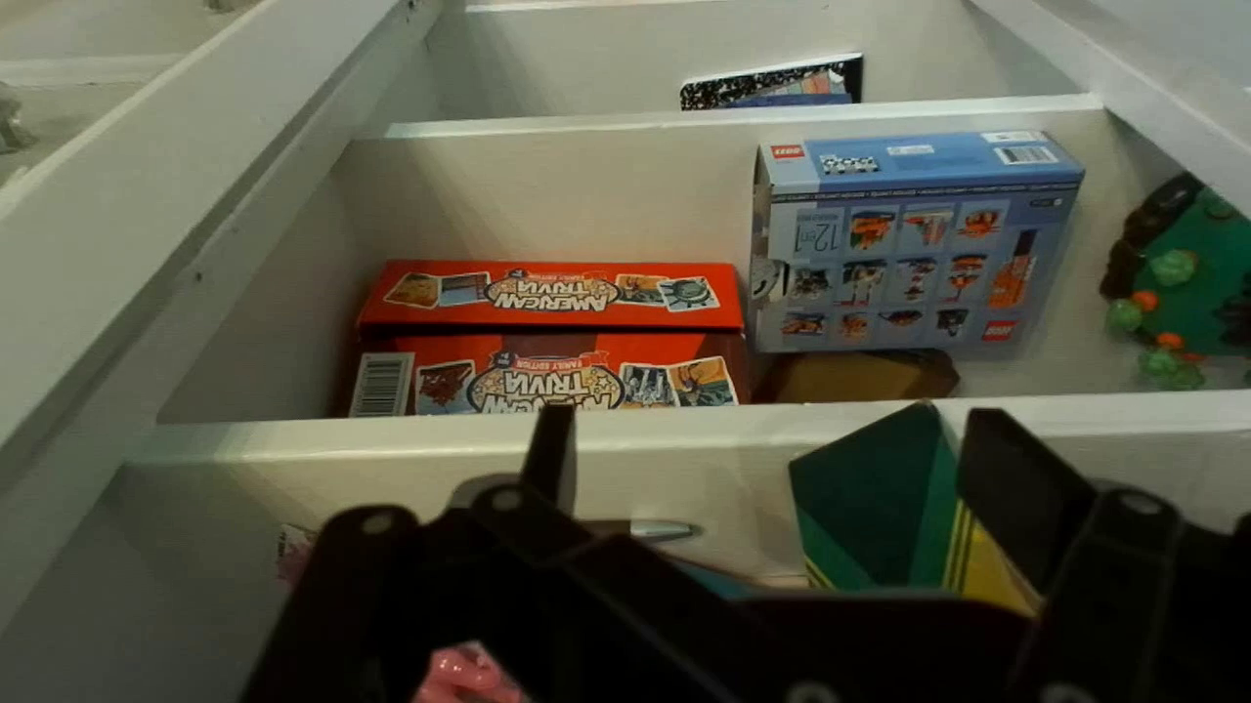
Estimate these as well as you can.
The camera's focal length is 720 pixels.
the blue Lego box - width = 7.8 in
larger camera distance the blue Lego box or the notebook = the notebook
